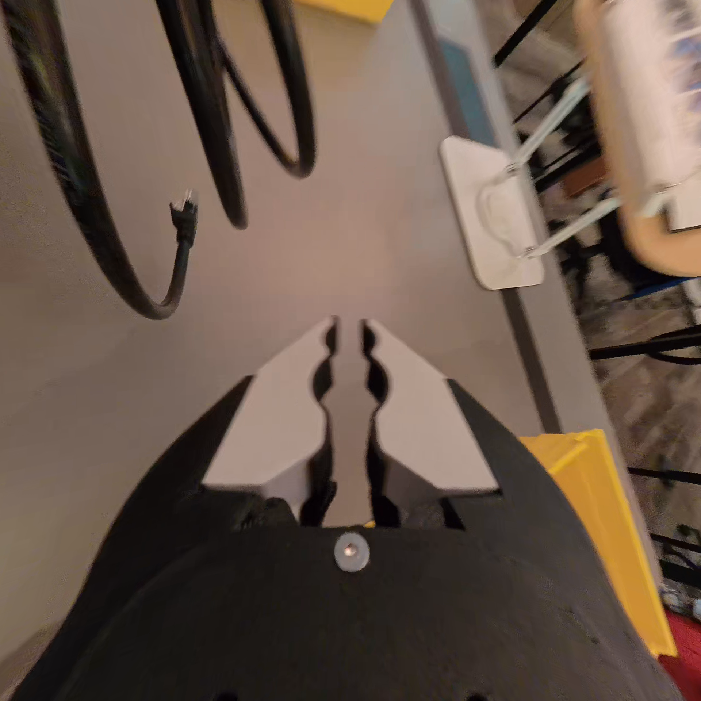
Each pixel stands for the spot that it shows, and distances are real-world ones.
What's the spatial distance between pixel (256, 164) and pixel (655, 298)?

I'd say 393 cm.

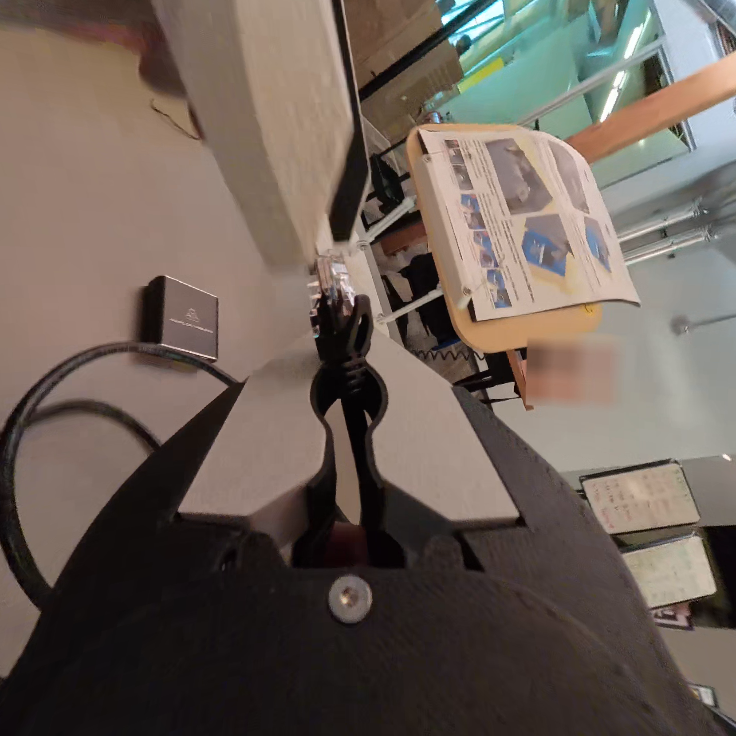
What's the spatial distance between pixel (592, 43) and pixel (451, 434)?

I'd say 586 cm.

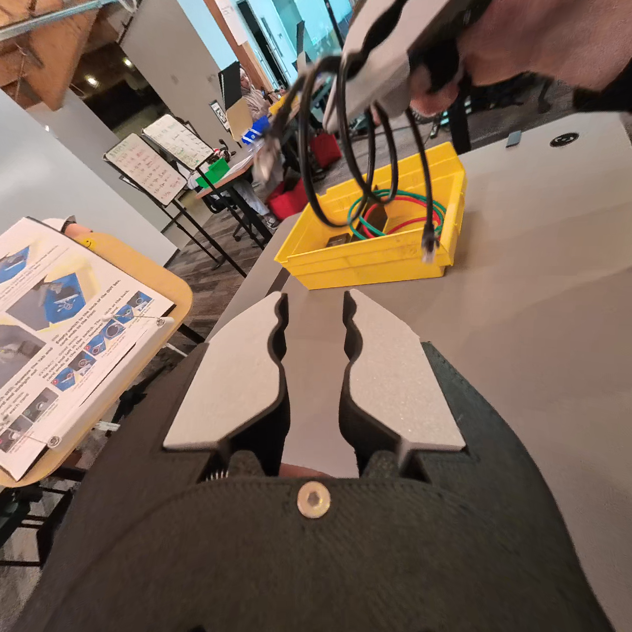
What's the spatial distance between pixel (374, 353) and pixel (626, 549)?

I'd say 25 cm.

